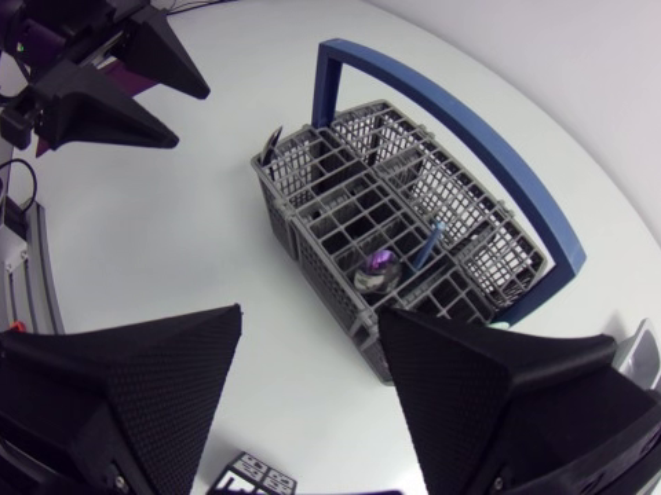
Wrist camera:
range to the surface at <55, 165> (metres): 0.391
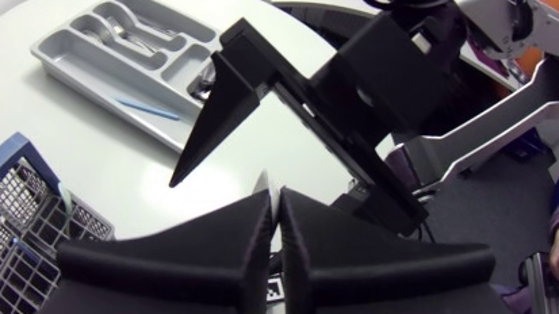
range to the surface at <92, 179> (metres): 0.371
